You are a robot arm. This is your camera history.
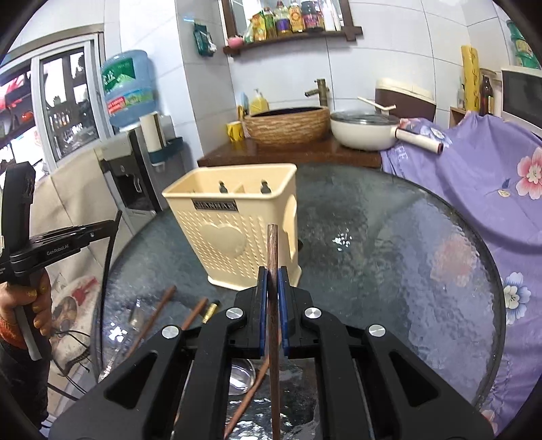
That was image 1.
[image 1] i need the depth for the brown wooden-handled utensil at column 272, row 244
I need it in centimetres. 13.2 centimeters.
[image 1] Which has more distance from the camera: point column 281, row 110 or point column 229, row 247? Point column 281, row 110.
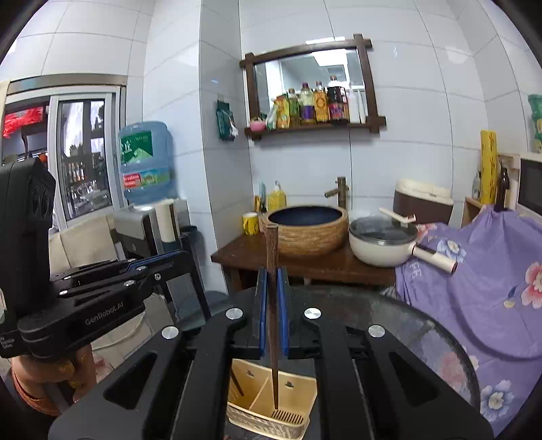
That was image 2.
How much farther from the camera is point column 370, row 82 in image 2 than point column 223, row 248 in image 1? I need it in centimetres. 56.5 centimeters.
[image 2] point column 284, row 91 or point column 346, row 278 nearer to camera Point column 346, row 278.
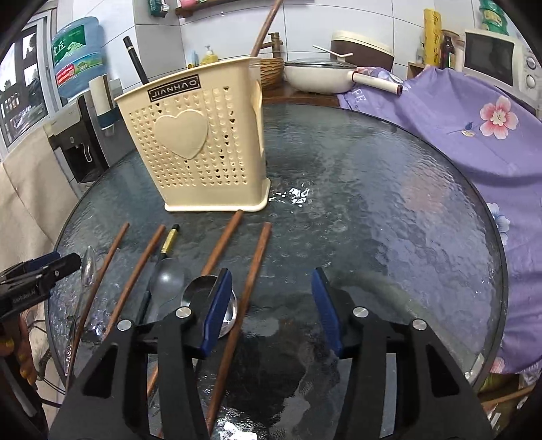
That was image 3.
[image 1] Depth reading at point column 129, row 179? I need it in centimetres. 89.8 centimeters.
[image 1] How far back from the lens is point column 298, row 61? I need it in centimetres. 89.2 centimeters.
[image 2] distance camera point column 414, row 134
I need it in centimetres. 81.8 centimeters.
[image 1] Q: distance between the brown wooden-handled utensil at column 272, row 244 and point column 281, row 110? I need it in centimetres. 106.2 centimeters.
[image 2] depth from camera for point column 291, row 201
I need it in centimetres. 121.4 centimeters.
